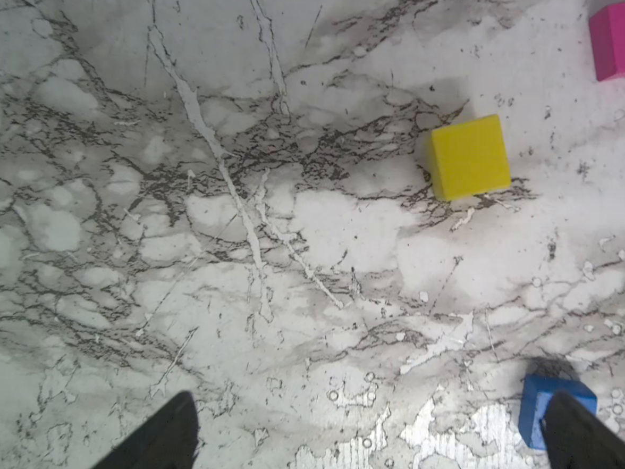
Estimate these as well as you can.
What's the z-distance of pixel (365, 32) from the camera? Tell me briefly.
It's about 0.176 metres away.
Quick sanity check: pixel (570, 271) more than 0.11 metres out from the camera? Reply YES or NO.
YES
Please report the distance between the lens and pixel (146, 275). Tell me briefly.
It's 0.214 metres away.
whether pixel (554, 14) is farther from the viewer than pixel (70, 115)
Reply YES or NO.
NO
